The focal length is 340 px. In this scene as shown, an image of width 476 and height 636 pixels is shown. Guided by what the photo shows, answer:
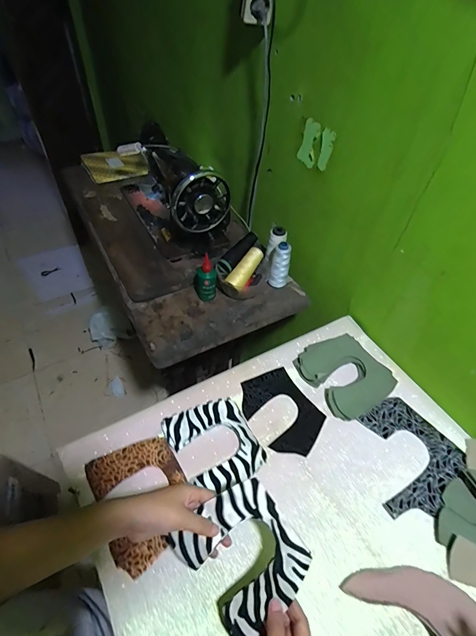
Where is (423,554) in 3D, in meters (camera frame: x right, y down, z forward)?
(0.257, 0.328, 0.475)

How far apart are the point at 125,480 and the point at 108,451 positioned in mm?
56

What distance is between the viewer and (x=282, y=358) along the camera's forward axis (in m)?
0.663

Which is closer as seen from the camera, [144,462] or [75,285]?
[144,462]

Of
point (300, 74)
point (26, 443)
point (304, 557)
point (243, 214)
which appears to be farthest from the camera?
point (26, 443)

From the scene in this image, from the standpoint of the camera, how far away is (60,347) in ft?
4.986

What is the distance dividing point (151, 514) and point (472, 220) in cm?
55.7

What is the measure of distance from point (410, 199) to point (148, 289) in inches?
21.03

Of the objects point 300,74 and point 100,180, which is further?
point 100,180

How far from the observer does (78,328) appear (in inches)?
62.82

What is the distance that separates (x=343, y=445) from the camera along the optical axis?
0.577 m

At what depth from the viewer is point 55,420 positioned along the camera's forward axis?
130.8cm

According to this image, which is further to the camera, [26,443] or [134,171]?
[26,443]

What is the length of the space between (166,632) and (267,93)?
921 mm

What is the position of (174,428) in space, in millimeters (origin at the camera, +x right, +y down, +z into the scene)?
(-104, 182, 566)

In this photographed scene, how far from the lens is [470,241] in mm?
485

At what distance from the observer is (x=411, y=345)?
654 millimetres

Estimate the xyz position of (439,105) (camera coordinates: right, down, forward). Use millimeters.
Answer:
(270, -284, 459)

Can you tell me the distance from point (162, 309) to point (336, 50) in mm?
573

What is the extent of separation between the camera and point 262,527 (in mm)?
490

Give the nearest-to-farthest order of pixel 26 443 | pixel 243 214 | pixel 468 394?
pixel 468 394
pixel 243 214
pixel 26 443

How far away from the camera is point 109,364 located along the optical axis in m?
1.473

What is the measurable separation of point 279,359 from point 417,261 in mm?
294
